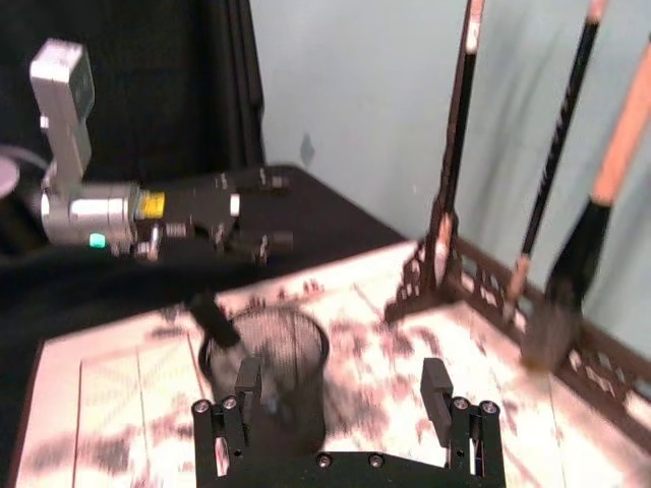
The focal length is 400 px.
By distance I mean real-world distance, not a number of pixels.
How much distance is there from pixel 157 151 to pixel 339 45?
0.510 meters

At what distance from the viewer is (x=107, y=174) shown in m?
0.877

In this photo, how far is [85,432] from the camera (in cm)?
35.2

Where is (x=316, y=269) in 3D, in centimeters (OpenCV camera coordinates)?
(-0.9, 3.7, 57.6)

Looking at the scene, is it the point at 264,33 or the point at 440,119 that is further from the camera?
the point at 264,33

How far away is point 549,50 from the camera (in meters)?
0.361

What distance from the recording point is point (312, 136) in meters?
0.806

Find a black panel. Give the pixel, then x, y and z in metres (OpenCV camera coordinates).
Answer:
[154, 82], at (-0.373, -0.357, 0.879)

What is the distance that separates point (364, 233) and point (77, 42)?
666 millimetres

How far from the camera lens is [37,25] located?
72.2 centimetres

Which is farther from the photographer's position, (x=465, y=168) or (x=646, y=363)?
(x=465, y=168)

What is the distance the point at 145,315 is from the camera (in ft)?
1.635

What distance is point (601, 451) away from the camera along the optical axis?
1.054 ft

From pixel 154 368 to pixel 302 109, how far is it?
58.8 centimetres

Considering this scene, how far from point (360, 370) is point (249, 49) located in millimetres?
823

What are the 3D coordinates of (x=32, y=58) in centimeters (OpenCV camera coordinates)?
(-53.5, -34.2, 73.1)

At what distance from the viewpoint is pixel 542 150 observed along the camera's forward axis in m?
0.388

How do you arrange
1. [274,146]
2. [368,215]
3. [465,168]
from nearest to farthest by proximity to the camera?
[465,168], [368,215], [274,146]
